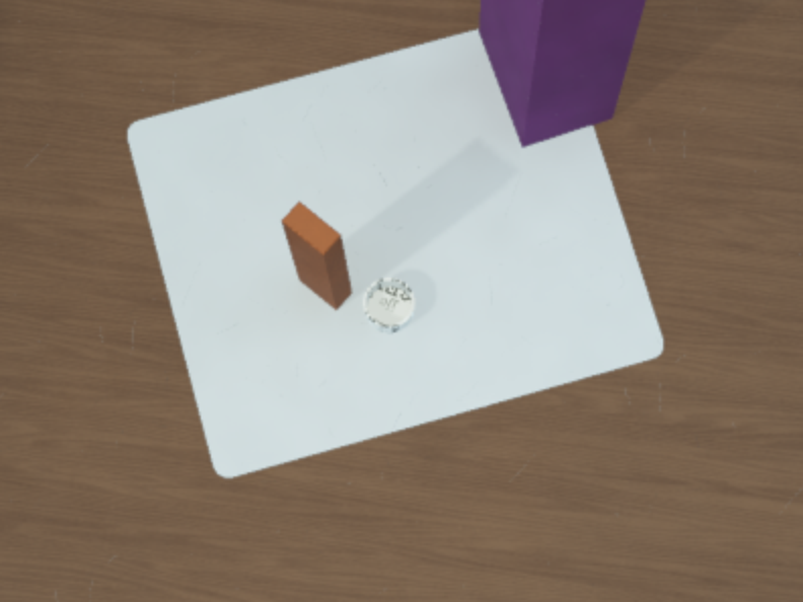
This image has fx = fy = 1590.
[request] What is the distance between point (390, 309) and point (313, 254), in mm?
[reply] 114
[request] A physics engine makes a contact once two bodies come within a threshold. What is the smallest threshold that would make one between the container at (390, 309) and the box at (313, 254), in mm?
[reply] 10
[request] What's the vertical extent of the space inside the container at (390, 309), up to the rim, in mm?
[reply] 14
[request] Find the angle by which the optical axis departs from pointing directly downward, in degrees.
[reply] 16
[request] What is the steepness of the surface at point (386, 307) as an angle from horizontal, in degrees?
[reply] 0
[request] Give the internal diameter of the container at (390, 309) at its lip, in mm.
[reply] 31
